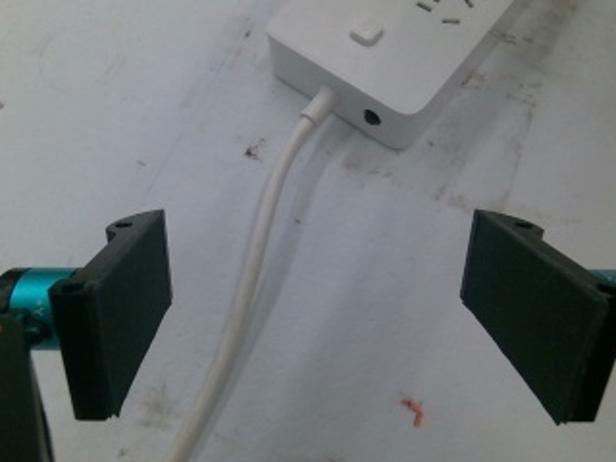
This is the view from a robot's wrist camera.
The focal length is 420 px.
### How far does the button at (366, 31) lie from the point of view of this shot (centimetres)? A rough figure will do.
19 centimeters

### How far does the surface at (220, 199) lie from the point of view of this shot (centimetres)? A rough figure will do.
20 centimeters

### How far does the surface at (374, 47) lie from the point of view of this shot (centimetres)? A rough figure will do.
19 centimeters

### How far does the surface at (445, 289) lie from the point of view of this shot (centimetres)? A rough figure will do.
18 centimeters

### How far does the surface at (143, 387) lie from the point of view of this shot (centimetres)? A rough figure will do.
18 centimeters

